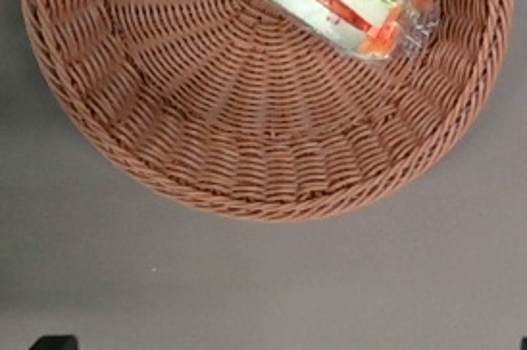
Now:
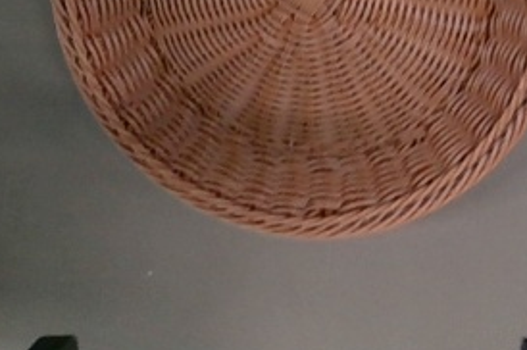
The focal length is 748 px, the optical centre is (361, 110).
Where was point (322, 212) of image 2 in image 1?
[312, 194]
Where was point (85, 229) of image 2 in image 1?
[86, 239]
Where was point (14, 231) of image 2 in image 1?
[17, 251]
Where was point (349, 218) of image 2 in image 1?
[338, 196]
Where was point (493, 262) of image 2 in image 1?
[469, 213]
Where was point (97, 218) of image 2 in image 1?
[96, 227]
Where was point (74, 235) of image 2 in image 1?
[76, 246]
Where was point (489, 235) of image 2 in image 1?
[463, 190]
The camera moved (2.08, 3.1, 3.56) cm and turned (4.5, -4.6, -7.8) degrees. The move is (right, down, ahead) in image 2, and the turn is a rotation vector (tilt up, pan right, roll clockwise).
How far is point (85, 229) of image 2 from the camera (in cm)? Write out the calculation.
Match in image 1: (86, 239)
Lens distortion: small
With the camera's turn undone = (86, 239) rotated by (-4.5, 4.6, 7.8) degrees = (130, 262)
Parallax in x = 130 - 85 = 45 px
Pixels from centre = 130 - 361 = -231 px
Depth = (focal length * move right - pixels from centre * move ahead) / parallax = (748 * 2.08 - (-231) * 3.56) / 45 = (1555.84 - (-822.36)) / 45 = 2378.2 / 45 = 52.8 cm
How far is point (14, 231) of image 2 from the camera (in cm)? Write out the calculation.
Match in image 1: (17, 251)
Lens distortion: small
With the camera's turn undone = (17, 251) rotated by (-4.5, 4.6, 7.8) degrees = (63, 263)
Parallax in x = 63 - 14 = 49 px
Pixels from centre = 63 - 361 = -298 px
Depth = (focal length * move right - pixels from centre * move ahead) / parallax = (748 * 2.08 - (-298) * 3.56) / 49 = (1555.84 - (-1060.88)) / 49 = 2616.72 / 49 = 53.4 cm
